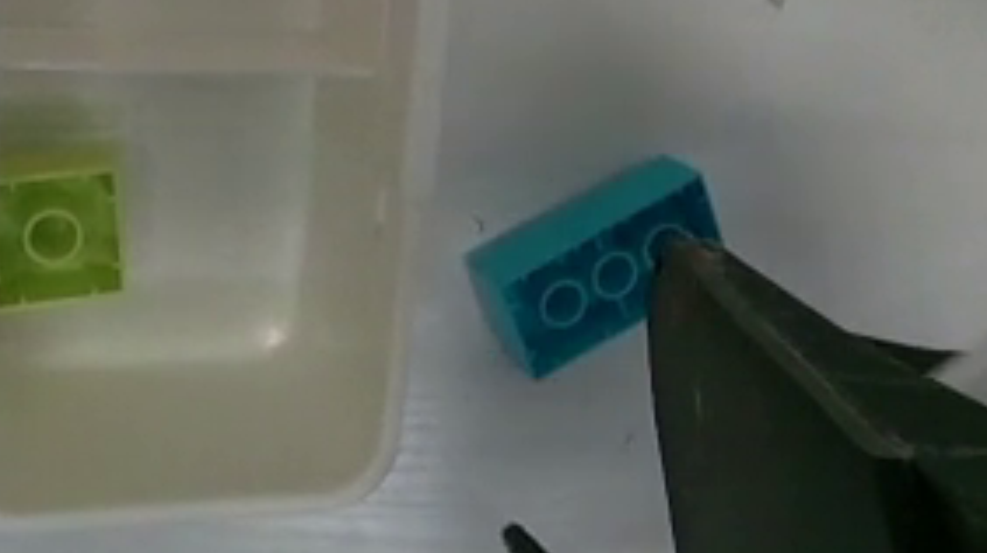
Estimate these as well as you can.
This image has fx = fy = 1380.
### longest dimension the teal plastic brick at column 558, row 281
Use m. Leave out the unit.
0.066

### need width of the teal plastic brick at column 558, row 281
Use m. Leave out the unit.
0.036

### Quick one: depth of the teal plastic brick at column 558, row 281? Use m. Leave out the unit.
0.358

